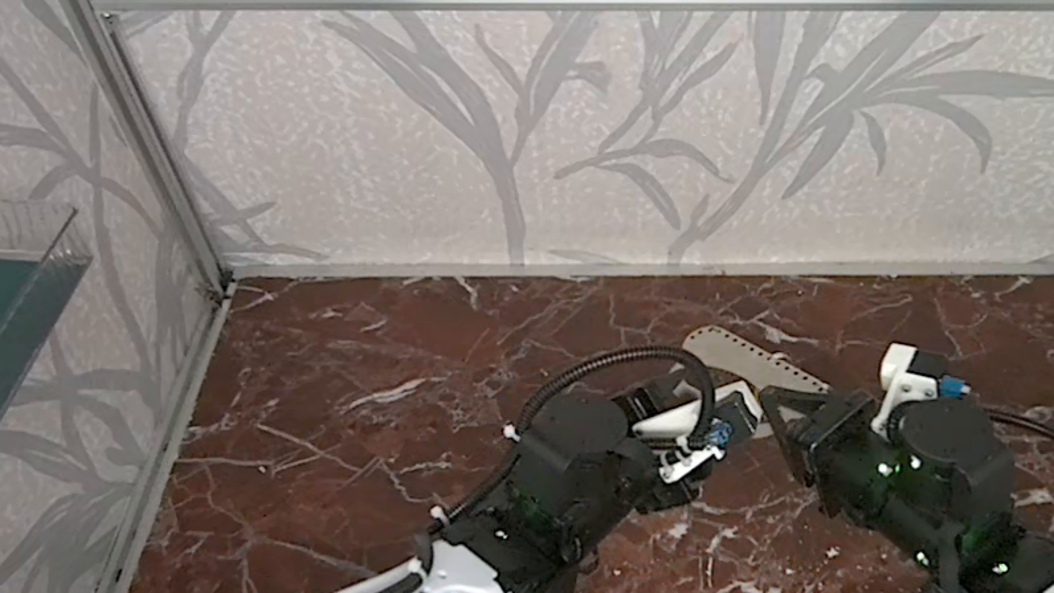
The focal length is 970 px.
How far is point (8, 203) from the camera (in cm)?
87.9
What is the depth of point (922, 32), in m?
1.039
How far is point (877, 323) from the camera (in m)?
1.196
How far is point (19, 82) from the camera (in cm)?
90.1
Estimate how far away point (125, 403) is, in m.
1.082
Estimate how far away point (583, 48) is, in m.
1.042
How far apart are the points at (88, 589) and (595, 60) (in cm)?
77.1
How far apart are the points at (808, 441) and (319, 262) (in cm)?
79.6
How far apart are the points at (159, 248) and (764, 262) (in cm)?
74.3
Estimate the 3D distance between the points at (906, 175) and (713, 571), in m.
0.544
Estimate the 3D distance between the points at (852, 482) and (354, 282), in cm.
76.3
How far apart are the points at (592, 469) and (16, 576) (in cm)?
61.2
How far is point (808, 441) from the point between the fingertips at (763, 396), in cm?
10.9
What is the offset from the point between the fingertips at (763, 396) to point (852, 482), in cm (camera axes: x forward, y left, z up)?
-9.8, -5.2, -5.9
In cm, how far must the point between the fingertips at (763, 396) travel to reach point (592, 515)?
19.7
